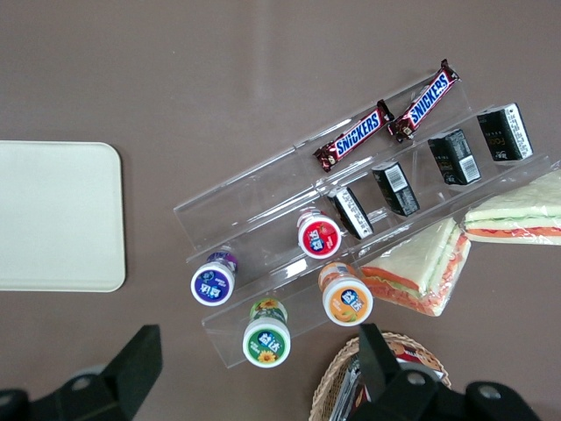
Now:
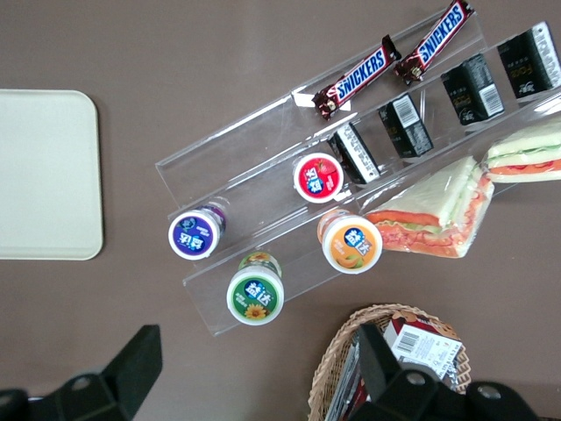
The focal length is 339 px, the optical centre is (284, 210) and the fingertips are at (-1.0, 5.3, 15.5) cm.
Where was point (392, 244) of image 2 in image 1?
[381, 295]
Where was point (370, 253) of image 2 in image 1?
[362, 309]
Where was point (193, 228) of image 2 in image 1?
[212, 280]
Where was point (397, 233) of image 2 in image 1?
[386, 288]
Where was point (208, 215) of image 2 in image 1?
[224, 267]
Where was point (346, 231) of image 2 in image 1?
[343, 292]
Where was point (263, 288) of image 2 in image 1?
[274, 338]
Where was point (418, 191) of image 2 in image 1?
[404, 253]
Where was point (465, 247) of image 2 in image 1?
[441, 307]
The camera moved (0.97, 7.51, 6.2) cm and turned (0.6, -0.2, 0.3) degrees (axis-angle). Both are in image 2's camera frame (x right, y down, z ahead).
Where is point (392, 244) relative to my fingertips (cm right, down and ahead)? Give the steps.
Same point in image 1: (381, 295)
Lens distortion: small
Corrected for the turn = (381, 295) rotated by (-0.6, 0.2, -0.3) degrees = (383, 298)
Shift in y = 298 - 244 = 54 px
Pixels from centre = 298 - 210 = 88 px
Depth = (focal length * move down - pixels from centre * move ahead) / shift = (339 * 7.51 - 88 * 6.2) / 54 = (2545.89 - 545.6) / 54 = 2000.29 / 54 = 37.0 cm
Right of the camera = (x - centre x) * depth / focal length = (392 - 284) * 37.0 / 339 = 11.8 cm
Down from the camera = (y - centre y) * depth / focal length = (244 - 210) * 37.0 / 339 = 3.7 cm
Offset = (right, down, depth) - fingertips = (11.8, 3.7, 37.0) - (-1.0, 5.3, 15.5) = (12.8, -1.6, 21.5) cm
Between the fingers? no
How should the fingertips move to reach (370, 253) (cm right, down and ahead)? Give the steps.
Same point in image 1: (362, 309)
Lens distortion: small
Corrected for the turn = (362, 309) rotated by (-0.6, 0.2, -0.3) degrees = (364, 313)
Shift in y = 313 - 253 = 60 px
Pixels from centre = 313 - 210 = 103 px
Depth = (focal length * move down - pixels from centre * move ahead) / shift = (339 * 7.51 - 103 * 6.2) / 60 = (2545.89 - 638.6) / 60 = 1907.29 / 60 = 31.8 cm
Right of the camera = (x - centre x) * depth / focal length = (370 - 284) * 31.8 / 339 = 8.1 cm
Down from the camera = (y - centre y) * depth / focal length = (253 - 210) * 31.8 / 339 = 4.0 cm
Offset = (right, down, depth) - fingertips = (8.1, 4.0, 31.8) - (-1.0, 5.3, 15.5) = (9.1, -1.3, 16.3) cm
Between the fingers? no
